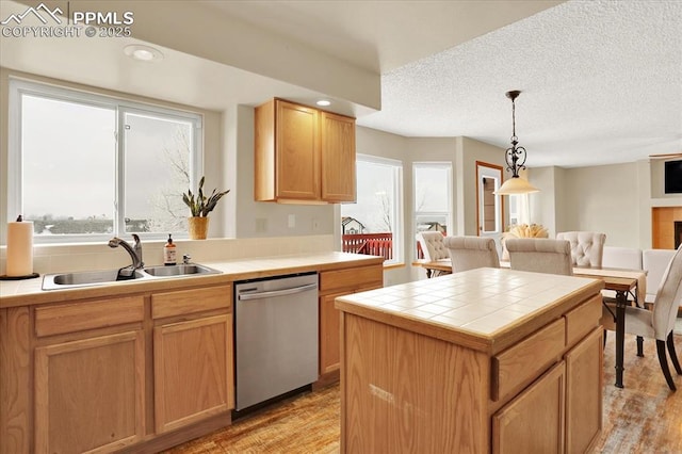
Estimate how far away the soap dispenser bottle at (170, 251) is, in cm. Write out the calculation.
Edges: (169, 233), (170, 265)
True size ≈ 22.1 cm
Size in the image = √((170 - 169)² + (265 - 233)²) = 32 px
Focal length ≈ 360 px
Depth = focal length · true size / size in the image = 360 · 22.1 / 32 = 248.6 cm
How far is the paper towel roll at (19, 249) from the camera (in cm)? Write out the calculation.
Edges: (19, 221), (19, 276)
True size ≈ 30.2 cm
Size in the image = 276 - 221 = 55 px
Depth = focal length · true size / size in the image = 360 · 30.2 / 55 = 197.7 cm
